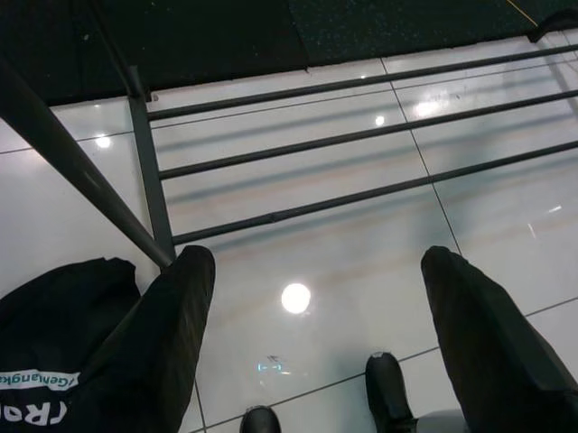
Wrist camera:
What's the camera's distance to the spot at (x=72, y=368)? approx. 487 mm
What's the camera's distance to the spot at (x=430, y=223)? approx. 690 mm
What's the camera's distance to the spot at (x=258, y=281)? approx. 613 mm
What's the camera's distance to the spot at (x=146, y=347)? approx. 64 mm
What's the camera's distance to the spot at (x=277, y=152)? approx. 561 mm
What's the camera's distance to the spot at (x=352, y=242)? approx. 655 mm
